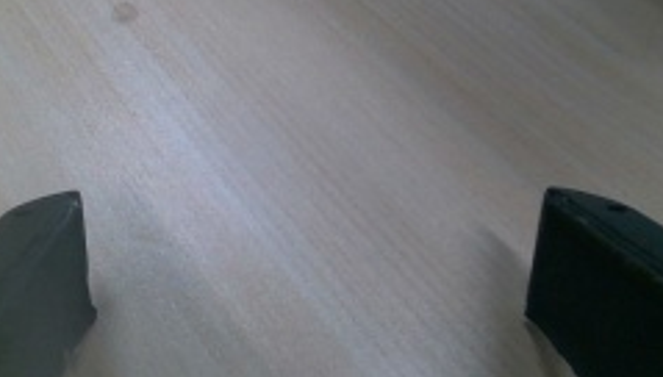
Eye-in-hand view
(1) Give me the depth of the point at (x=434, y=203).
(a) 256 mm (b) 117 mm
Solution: (b) 117 mm
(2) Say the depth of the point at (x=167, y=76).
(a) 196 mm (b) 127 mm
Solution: (b) 127 mm
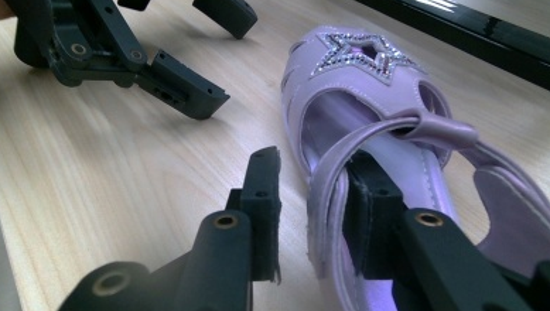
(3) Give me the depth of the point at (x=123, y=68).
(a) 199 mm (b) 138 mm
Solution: (b) 138 mm
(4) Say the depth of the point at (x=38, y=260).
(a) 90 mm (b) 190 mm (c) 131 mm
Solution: (c) 131 mm
